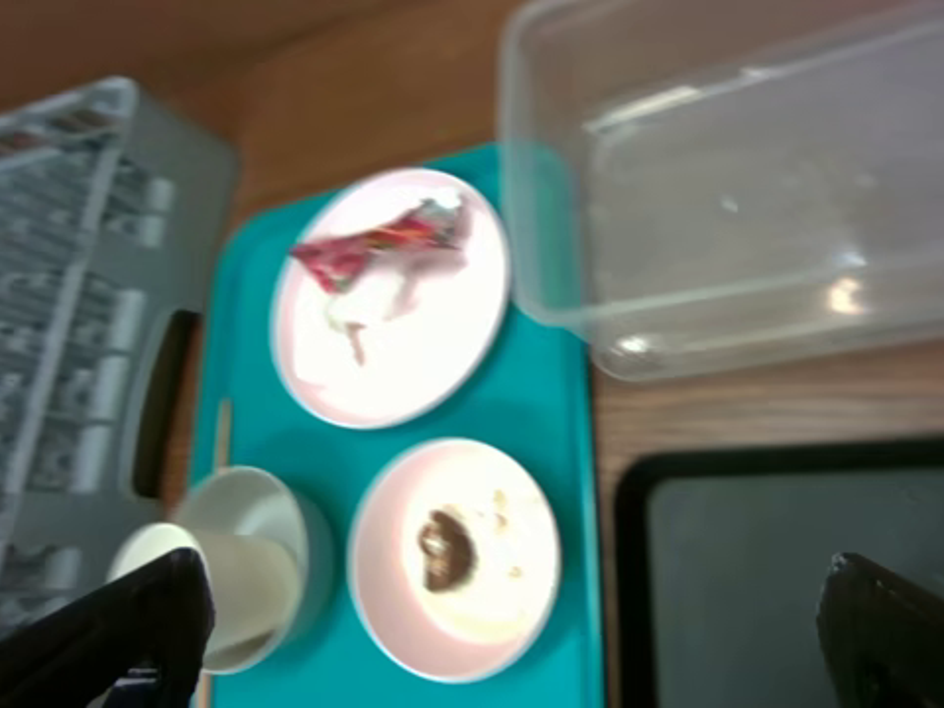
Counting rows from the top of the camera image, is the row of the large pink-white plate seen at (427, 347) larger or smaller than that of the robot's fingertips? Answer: smaller
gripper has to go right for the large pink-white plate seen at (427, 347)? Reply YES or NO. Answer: NO
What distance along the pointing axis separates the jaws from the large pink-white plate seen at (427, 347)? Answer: 31.4 centimetres
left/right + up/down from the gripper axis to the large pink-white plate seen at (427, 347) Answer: left: 5.8 centimetres, down: 10.1 centimetres
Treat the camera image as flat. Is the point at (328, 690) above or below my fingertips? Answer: below
